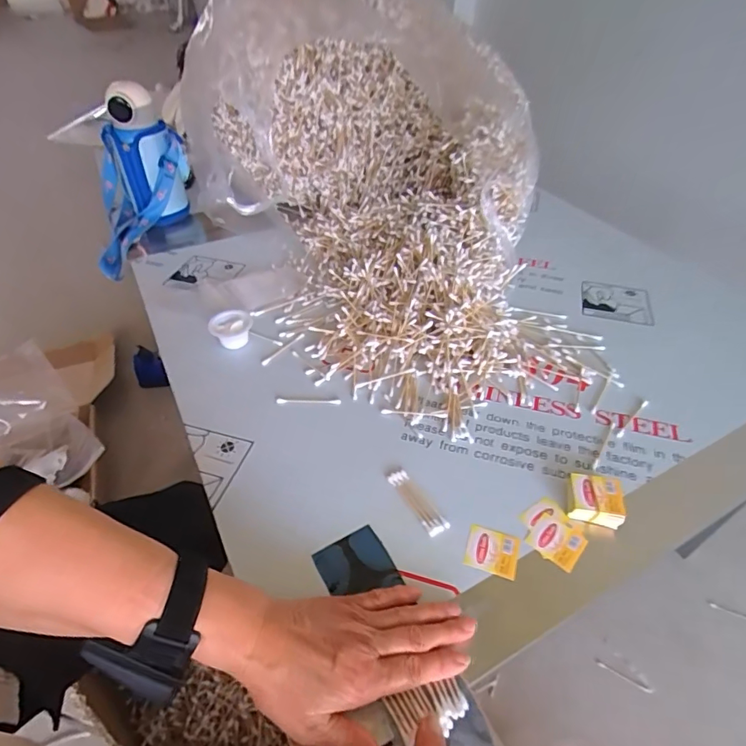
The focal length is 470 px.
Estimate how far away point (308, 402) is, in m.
0.538
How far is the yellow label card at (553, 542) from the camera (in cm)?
42.6
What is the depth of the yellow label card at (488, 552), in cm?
41.8
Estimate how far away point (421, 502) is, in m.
0.447
